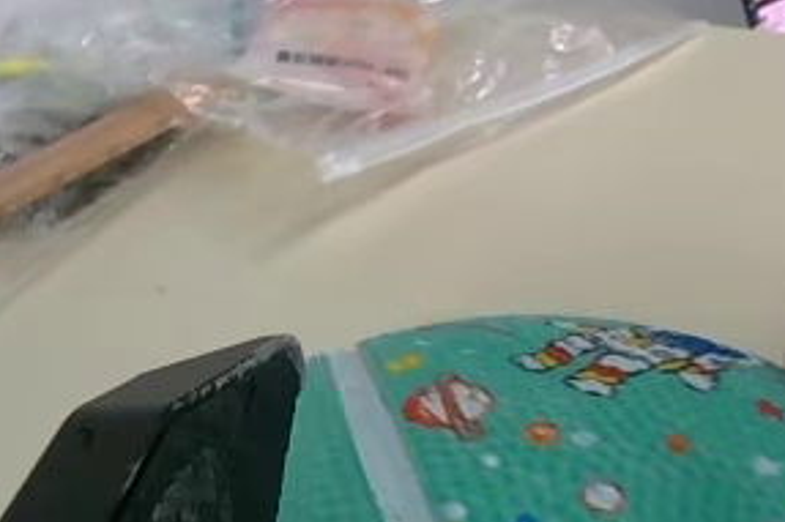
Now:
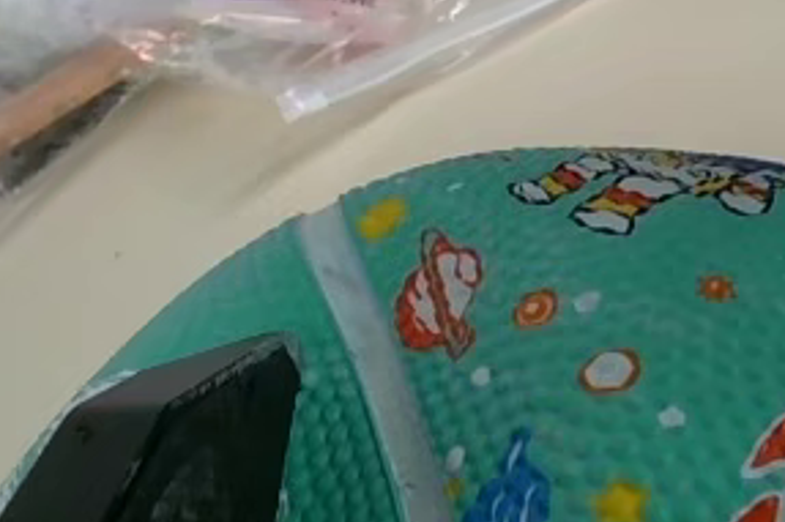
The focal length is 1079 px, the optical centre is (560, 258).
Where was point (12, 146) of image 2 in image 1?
[66, 181]
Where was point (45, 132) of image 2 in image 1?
[97, 171]
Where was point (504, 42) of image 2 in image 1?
[525, 124]
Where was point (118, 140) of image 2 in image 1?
[164, 184]
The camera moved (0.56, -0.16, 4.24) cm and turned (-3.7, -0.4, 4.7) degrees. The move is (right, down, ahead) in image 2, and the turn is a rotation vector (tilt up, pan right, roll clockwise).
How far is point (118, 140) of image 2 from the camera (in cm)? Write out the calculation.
Same point in image 1: (164, 184)
Lens distortion: small
With the camera's turn undone = (164, 184) rotated by (3.7, 0.4, -4.7) degrees = (163, 147)
Disparity in x = 163 - 118 = 45 px
Pixels from centre = 163 - 560 = -397 px
Depth = (focal length · move right - pixels from centre · move ahead) / disparity = (1079 · 0.56 - (-397) · 4.24) / 45 = (604.24 - (-1683.28)) / 45 = 2287.52 / 45 = 50.8 cm
